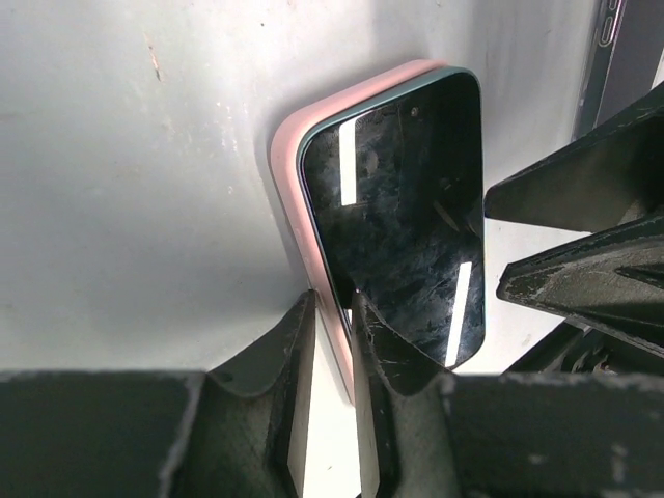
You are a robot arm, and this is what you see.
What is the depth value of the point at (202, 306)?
Maybe 0.129 m.

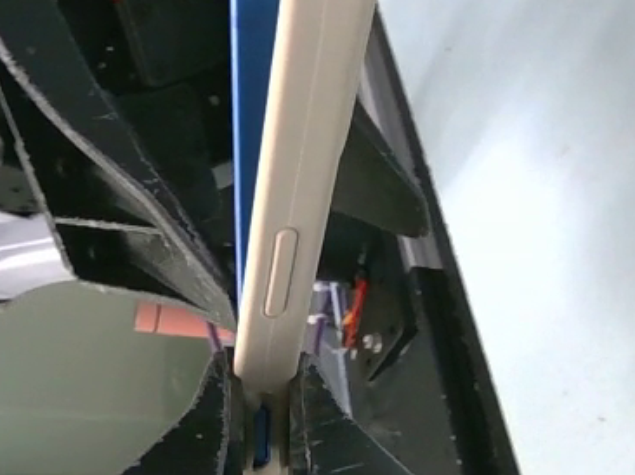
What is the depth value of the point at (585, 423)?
Maybe 0.271 m.

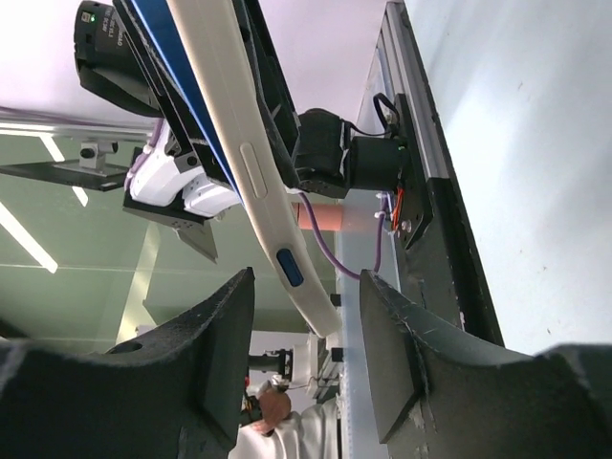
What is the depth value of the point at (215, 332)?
Maybe 0.086 m.

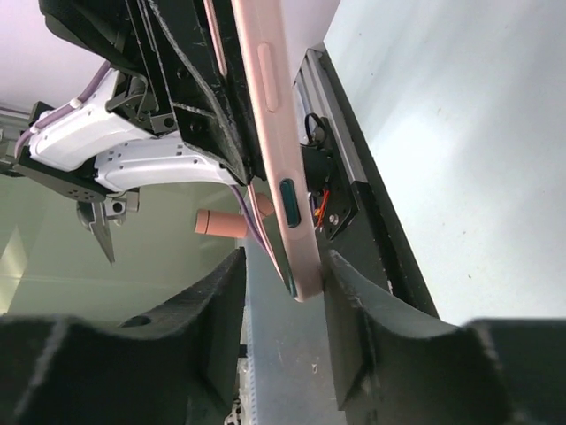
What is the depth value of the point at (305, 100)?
Maybe 0.657 m.

